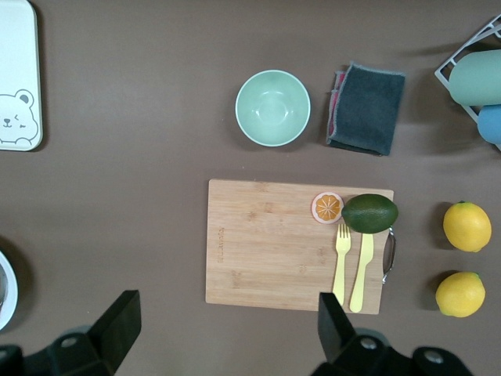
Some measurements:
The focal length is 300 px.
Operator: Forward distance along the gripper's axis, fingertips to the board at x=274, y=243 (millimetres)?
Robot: To be level with the board at x=274, y=243, the gripper must still advance 384 mm.
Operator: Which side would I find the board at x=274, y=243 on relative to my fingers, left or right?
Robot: Measured against the claw, the board at x=274, y=243 lies right.
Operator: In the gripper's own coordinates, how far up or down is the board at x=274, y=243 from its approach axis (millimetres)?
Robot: The up/down move of the end effector in its own frame that lines it up with the board at x=274, y=243 is 84 mm down.
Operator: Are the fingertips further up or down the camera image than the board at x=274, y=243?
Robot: In the camera image, the fingertips appear further down.
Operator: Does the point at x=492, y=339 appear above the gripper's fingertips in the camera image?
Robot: No.
